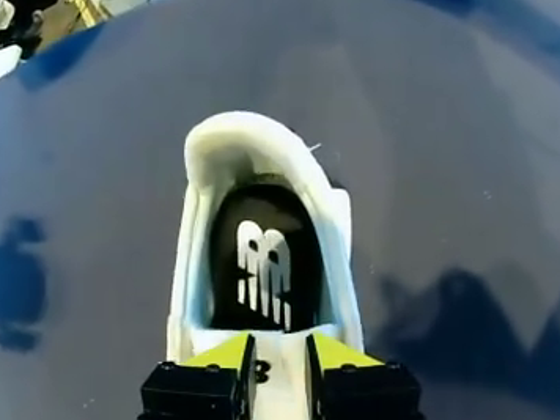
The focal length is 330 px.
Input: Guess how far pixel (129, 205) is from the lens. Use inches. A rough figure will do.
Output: Approx. 10 inches
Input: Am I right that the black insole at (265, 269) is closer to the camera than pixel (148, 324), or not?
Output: Yes
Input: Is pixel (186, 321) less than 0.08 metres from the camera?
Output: No
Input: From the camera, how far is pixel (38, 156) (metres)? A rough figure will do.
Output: Approx. 0.27 metres
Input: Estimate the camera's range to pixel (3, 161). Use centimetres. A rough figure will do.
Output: Approx. 28 centimetres
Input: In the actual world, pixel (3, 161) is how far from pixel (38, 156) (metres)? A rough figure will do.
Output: Approx. 0.07 metres
